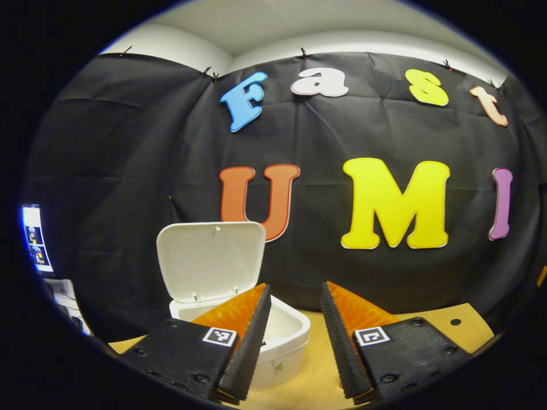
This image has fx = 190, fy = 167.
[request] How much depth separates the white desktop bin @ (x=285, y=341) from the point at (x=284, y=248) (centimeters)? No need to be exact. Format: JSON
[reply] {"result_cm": 35}
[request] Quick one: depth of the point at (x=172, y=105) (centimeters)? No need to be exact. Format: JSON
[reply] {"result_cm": 65}
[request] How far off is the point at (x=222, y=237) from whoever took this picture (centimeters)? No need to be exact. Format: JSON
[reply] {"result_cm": 29}
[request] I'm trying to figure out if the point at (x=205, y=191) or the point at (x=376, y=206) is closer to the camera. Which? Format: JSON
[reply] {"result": "point at (x=376, y=206)"}
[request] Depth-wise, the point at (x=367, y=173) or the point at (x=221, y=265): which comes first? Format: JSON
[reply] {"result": "point at (x=221, y=265)"}
